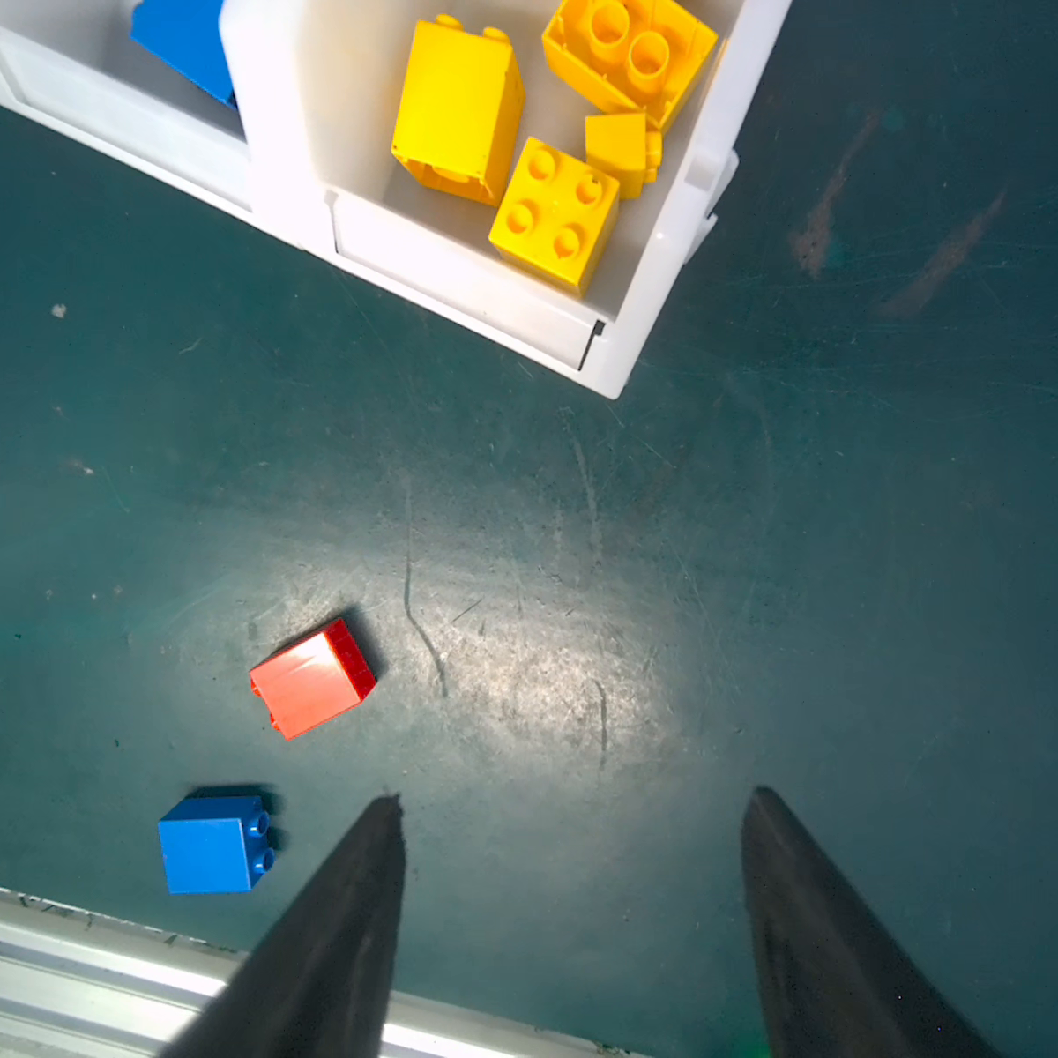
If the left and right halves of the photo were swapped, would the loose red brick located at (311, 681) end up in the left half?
No

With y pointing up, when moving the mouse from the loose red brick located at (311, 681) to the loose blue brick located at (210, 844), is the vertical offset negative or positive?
Negative

